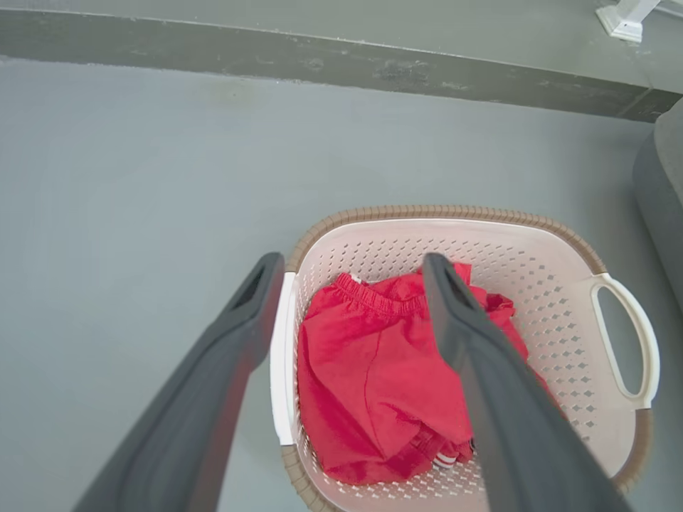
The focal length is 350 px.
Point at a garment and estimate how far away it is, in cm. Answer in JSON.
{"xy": [385, 414], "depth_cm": 26.5}
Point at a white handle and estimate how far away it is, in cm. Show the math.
Position in the image: (602, 281)
Opposite edges: (610, 276), (650, 407)
Span in the image = sqrt((650 - 610)^2 + (407 - 276)^2) = 137 px
True span: about 10.4 cm
Distance = focal length * true span / span in the image = 350 * 10.4 / 137 = 26.6 cm
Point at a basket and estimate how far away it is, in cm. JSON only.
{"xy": [536, 265], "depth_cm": 33.8}
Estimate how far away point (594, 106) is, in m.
0.559
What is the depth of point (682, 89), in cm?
54.3
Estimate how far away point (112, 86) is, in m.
0.447
